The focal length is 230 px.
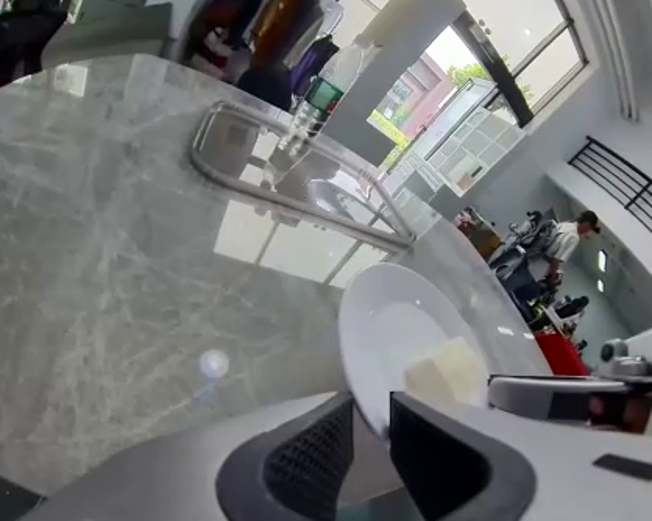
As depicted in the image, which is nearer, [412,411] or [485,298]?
[412,411]

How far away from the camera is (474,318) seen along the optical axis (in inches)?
13.87

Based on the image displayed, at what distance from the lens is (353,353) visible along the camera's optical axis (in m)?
0.112

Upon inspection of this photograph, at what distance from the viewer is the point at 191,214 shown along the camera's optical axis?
0.181 m

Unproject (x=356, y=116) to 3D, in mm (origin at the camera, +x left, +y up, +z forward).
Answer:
(-194, 1085, 1608)

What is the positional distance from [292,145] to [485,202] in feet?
15.461

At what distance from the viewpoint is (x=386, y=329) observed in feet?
0.447

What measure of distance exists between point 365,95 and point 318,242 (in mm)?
1749

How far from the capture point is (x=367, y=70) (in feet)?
4.554

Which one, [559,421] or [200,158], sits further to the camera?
[200,158]

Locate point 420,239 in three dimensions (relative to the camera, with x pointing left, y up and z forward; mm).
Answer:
(-192, 45, 454)

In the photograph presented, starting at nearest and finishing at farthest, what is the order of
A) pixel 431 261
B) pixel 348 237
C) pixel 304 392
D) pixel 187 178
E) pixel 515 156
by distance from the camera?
pixel 304 392 → pixel 187 178 → pixel 348 237 → pixel 431 261 → pixel 515 156

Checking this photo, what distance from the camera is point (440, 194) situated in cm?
259.1

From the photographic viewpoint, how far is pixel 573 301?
2.115 metres

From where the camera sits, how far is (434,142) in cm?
338.7

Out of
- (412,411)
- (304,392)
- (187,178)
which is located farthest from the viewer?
(187,178)

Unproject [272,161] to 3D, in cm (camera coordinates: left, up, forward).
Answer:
(7.6, 13.6, 31.5)

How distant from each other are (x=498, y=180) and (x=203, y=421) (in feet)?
16.186

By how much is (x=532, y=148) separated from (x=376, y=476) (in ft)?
16.951

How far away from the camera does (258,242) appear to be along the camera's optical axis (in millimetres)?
202

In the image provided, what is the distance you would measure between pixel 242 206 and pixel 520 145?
10.843 ft

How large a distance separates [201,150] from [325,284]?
201mm

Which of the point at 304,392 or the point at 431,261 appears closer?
the point at 304,392
